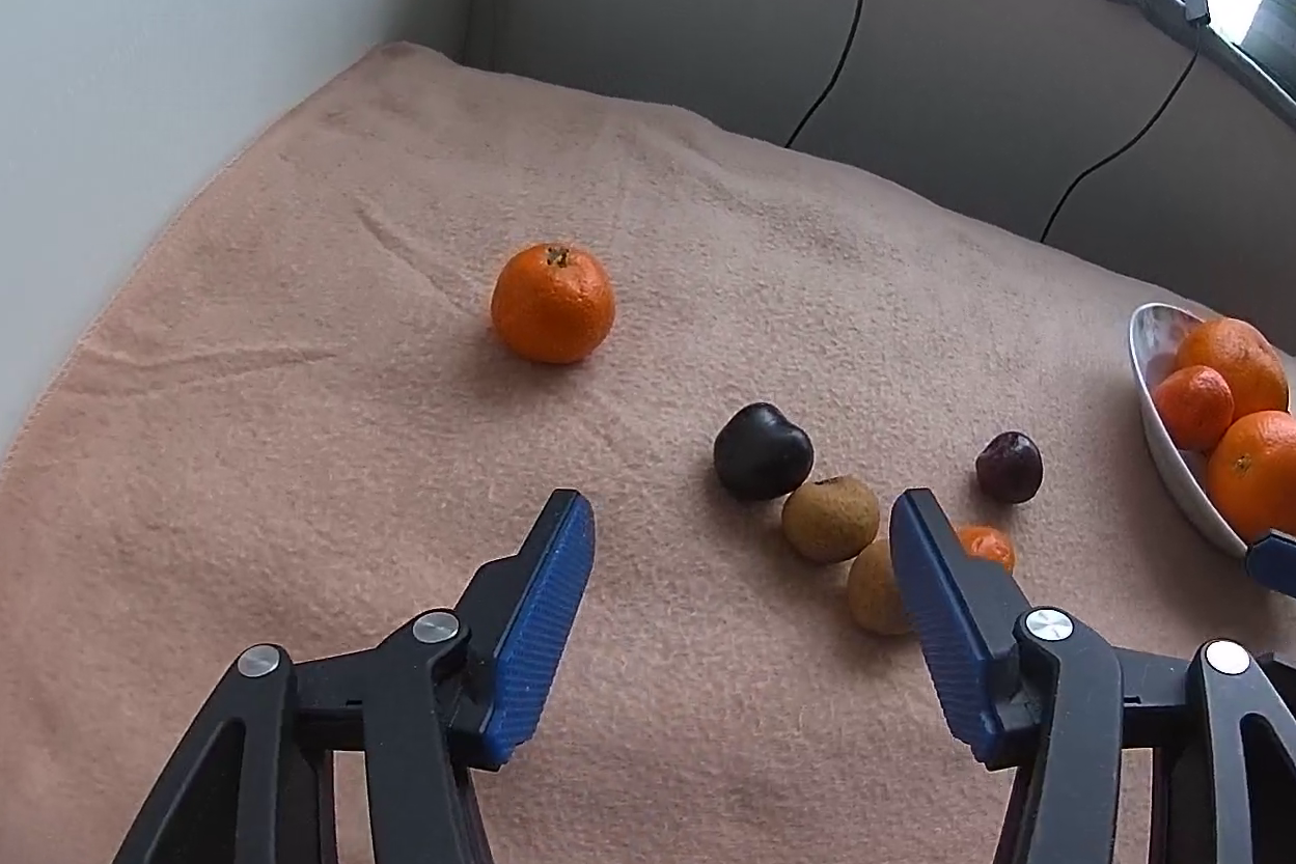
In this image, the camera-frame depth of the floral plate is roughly 22.6 cm.
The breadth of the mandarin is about 3.6 cm.
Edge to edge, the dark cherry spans 2.6 cm.
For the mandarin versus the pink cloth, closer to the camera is the pink cloth.
